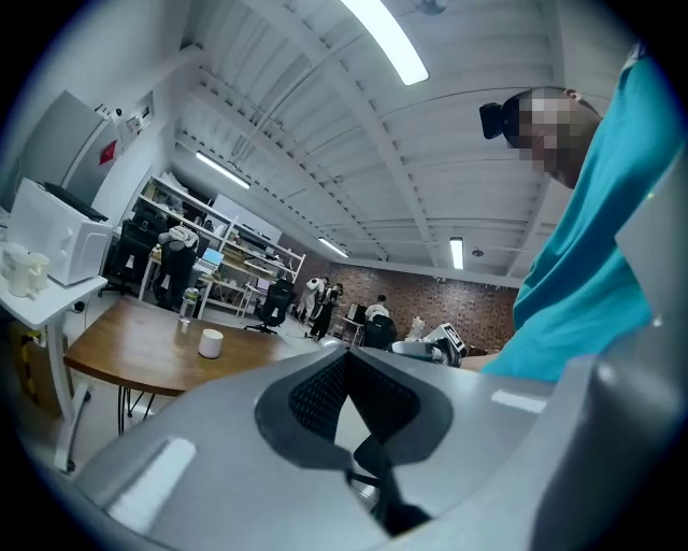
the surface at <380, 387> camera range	2.9 inches
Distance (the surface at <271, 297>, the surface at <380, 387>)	121.6 inches
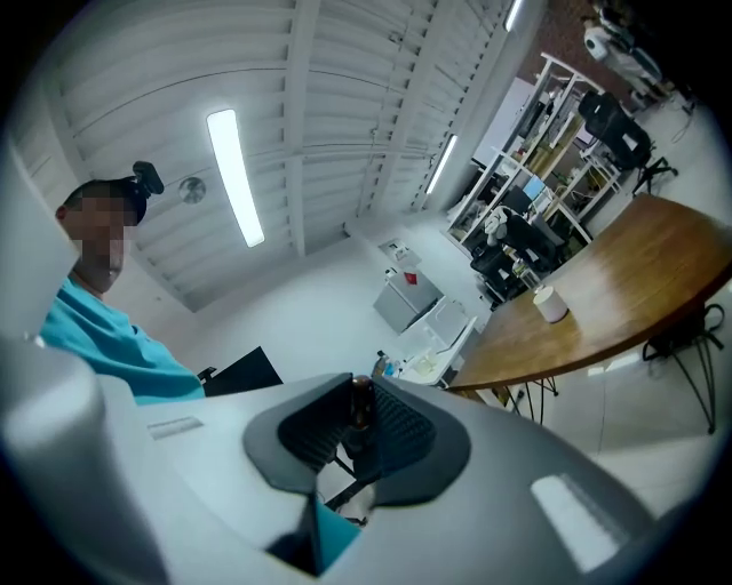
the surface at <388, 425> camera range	3.2 inches
